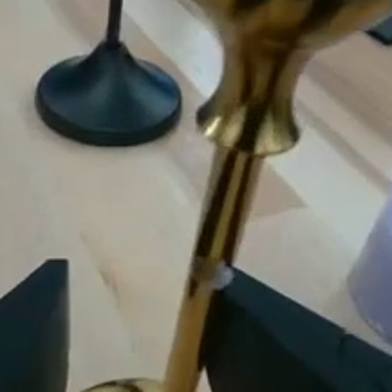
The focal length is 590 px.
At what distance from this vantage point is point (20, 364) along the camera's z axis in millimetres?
64

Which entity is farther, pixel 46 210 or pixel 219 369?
pixel 46 210

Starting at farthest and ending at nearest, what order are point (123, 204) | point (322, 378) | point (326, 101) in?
point (326, 101) > point (123, 204) > point (322, 378)

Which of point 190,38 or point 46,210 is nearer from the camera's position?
point 46,210

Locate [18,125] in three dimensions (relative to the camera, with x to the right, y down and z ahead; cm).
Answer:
(-8.0, -3.2, 25.7)

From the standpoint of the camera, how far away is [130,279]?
0.653 ft

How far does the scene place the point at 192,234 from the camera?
220 millimetres

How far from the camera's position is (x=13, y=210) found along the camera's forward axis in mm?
214

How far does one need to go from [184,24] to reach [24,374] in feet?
1.047

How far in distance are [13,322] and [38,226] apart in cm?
14.0

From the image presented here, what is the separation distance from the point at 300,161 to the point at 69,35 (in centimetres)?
15.4

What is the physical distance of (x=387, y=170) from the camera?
0.879ft

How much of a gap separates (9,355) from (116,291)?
0.422 ft

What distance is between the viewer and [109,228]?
8.49 inches

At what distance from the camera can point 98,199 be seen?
0.745 feet

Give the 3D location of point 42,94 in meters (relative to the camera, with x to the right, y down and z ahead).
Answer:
(-0.071, -0.047, 0.264)

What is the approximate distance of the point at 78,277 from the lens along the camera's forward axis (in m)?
0.196
